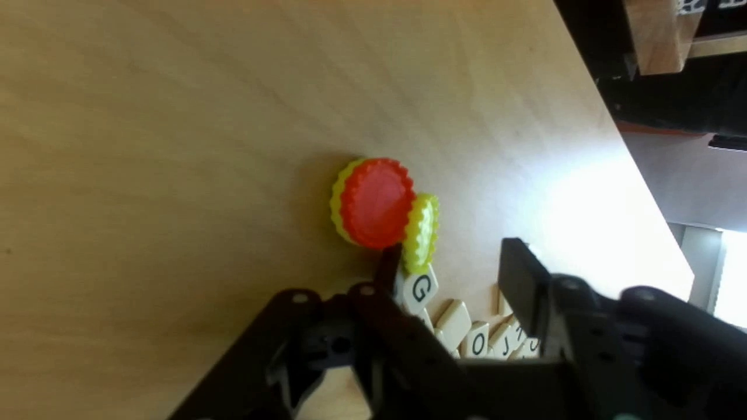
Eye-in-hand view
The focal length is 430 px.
Prompt: The orange-red disc at x=379, y=203 is how far from the yellow disc at x=421, y=233 in mm? No need to be exact. Answer in JSON.
Response: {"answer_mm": 19}

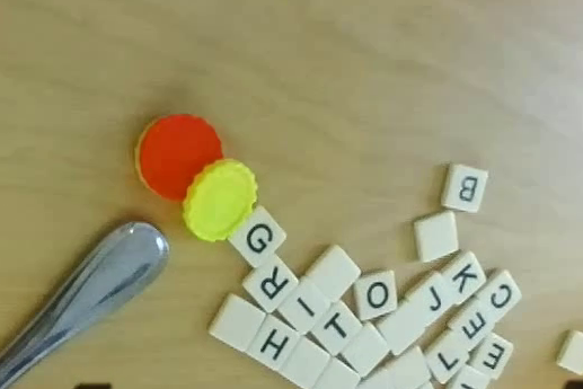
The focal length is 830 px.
Prompt: The orange-red disc at x=176, y=155 is how far from the yellow disc at x=221, y=199 in mm? No need to be exact. Answer in JSON.
Response: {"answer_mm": 25}

